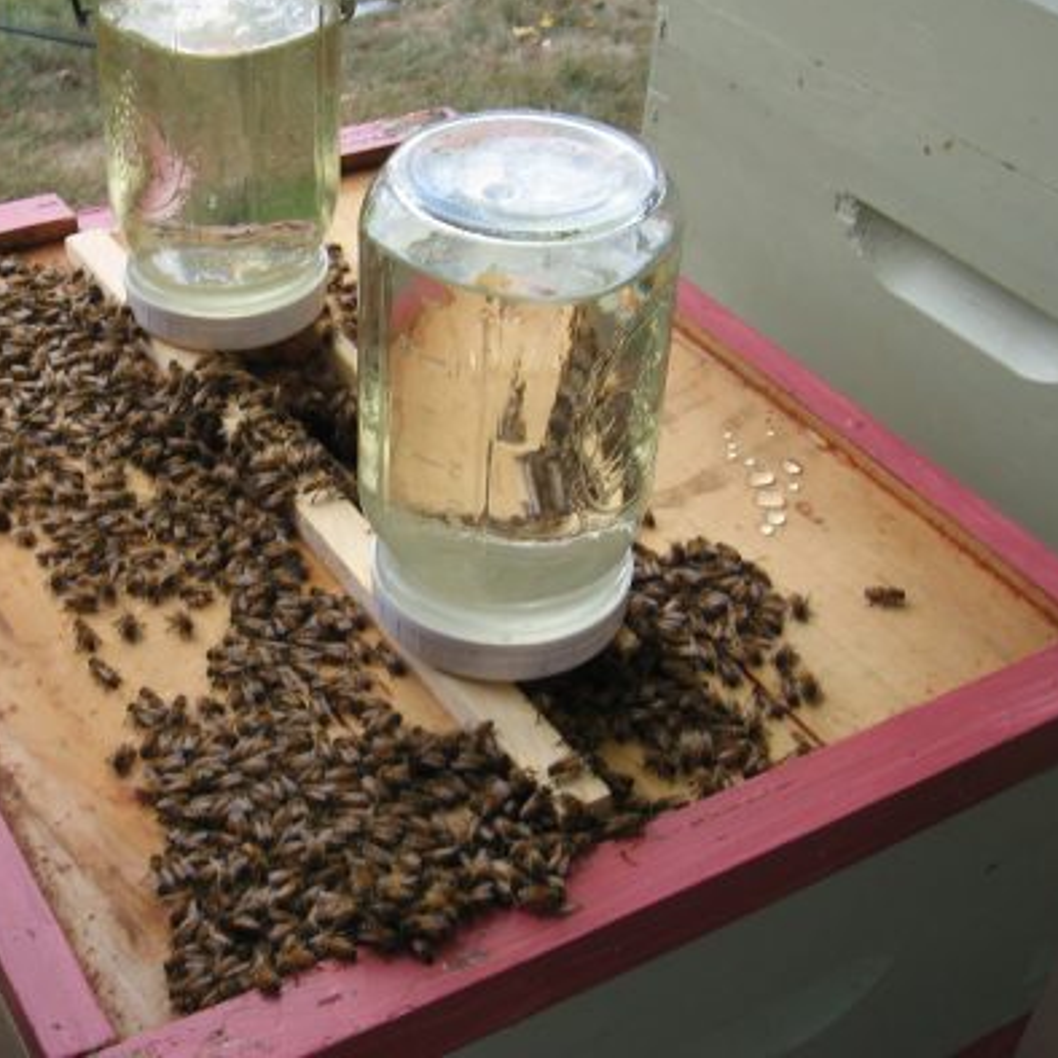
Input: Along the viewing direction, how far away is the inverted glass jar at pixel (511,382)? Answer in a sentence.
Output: The inverted glass jar at pixel (511,382) sits about 99.4 cm away.
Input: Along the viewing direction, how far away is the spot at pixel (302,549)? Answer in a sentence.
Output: The spot at pixel (302,549) sits about 108.8 cm away.
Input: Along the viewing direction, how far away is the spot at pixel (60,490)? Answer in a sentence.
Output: The spot at pixel (60,490) sits about 112.3 cm away.
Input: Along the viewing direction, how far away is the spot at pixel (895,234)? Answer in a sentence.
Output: The spot at pixel (895,234) sits about 124.1 cm away.
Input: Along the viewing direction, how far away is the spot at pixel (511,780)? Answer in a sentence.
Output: The spot at pixel (511,780) sits about 95.6 cm away.
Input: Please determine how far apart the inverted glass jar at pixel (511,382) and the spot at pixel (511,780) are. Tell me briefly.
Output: Approximately 15.4 cm.
